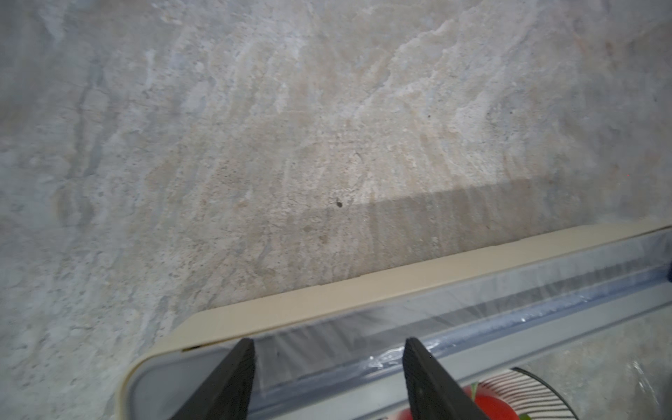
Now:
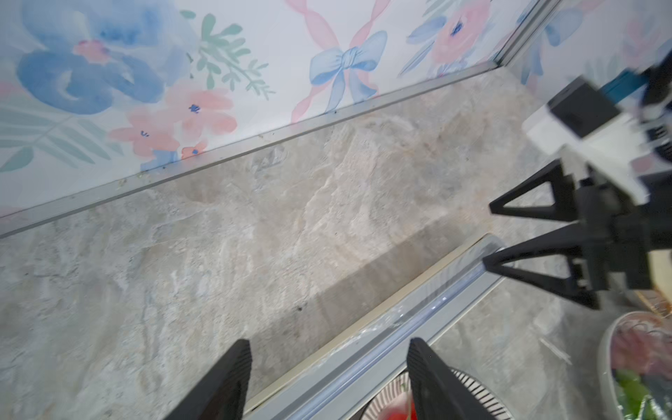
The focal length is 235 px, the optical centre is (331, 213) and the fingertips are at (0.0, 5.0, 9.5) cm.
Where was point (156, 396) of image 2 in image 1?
[79, 235]
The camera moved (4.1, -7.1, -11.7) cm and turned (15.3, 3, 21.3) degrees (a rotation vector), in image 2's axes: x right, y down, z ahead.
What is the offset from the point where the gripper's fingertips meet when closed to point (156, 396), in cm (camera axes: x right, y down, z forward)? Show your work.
Same point in image 1: (79, 235)
Lens distortion: small
Without the rotation = (79, 235) rotated by (-15.3, -3, -21.3) degrees = (59, 418)
Disparity in x = 59 - 156 = -97 px
Pixels from centre = 59 - 331 = -272 px
Depth = (focal length · move right - pixels from centre · move ahead) / disparity = (235 · 4.1 - (-272) · (-11.7)) / (-97) = (963.5 - 3182.4) / (-97) = -2218.9 / (-97) = 22.9 cm
Right of the camera ≈ -17.1 cm
Down from the camera ≈ 16.8 cm
From the fingertips = (right, down, depth) - fingertips = (-17.1, 16.8, 22.9) - (0.0, 5.0, 9.5) = (-17.1, 11.8, 13.4) cm
Between the fingers? no
